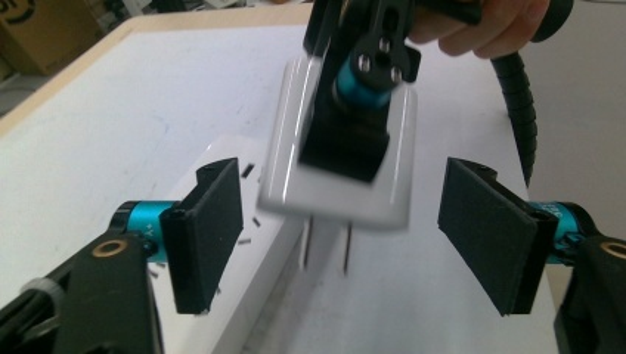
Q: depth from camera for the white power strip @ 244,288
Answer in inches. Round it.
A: 6 inches
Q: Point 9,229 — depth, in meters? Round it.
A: 0.26 meters
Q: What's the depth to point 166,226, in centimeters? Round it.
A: 7 centimeters
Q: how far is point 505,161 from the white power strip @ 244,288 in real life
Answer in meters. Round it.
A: 0.20 meters
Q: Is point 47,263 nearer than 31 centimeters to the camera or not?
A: Yes
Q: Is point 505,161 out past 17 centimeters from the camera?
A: Yes
